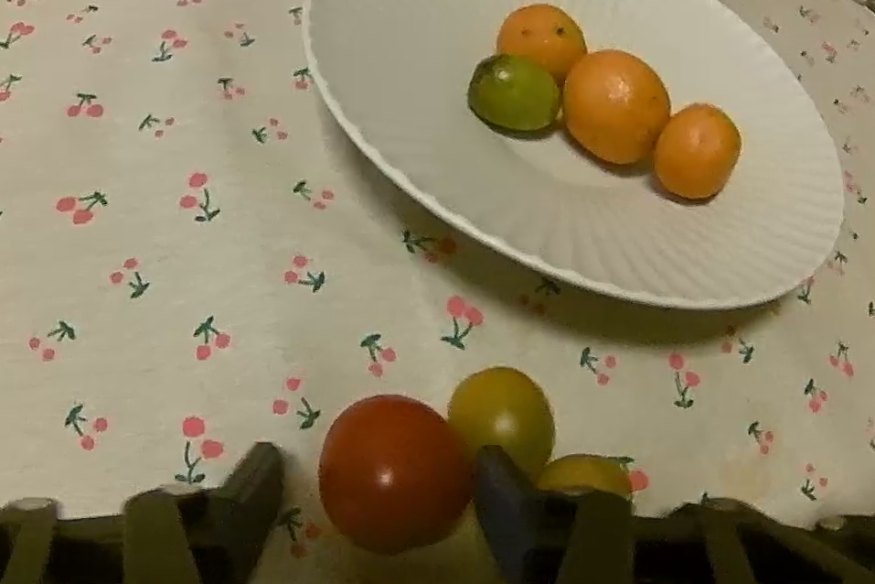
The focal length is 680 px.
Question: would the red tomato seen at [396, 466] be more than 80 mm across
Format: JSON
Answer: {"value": false}

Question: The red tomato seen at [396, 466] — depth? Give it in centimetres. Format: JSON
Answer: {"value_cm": 14.9}

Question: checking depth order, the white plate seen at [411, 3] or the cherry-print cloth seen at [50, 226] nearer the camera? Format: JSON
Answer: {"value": "cherry-print cloth"}

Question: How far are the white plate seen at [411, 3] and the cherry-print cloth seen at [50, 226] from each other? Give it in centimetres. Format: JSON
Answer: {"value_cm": 15.6}

